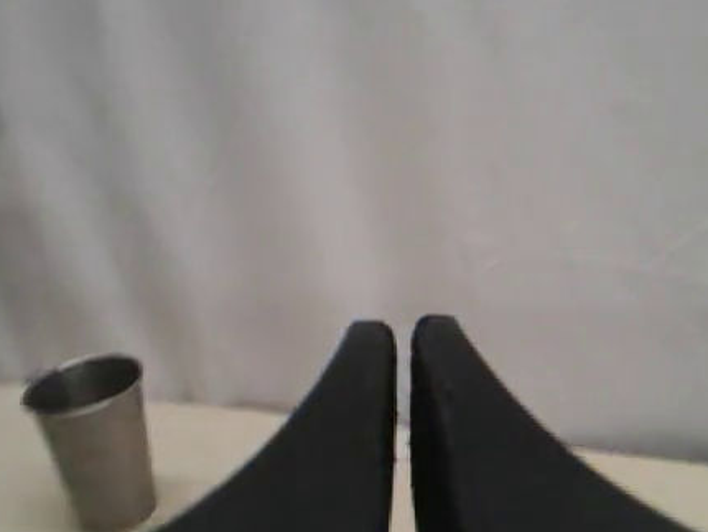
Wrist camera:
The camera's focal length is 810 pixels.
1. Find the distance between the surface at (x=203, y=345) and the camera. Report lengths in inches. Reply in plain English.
Measured from the camera, the surface at (x=203, y=345) is 31.8 in away.
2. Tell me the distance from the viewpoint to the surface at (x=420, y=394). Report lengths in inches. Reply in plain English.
From the viewpoint of this photo, the surface at (x=420, y=394) is 4.0 in away.
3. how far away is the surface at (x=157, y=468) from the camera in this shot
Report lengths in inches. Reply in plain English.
From the lens, the surface at (x=157, y=468) is about 30.3 in away.
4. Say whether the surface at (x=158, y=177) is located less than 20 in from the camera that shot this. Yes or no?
no
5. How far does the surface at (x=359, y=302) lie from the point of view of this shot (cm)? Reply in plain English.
The surface at (x=359, y=302) appears at a camera distance of 72.3 cm.
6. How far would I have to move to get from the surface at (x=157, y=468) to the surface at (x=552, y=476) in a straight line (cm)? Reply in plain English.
In the real scene, the surface at (x=157, y=468) and the surface at (x=552, y=476) are separated by 74.0 cm, point to point.
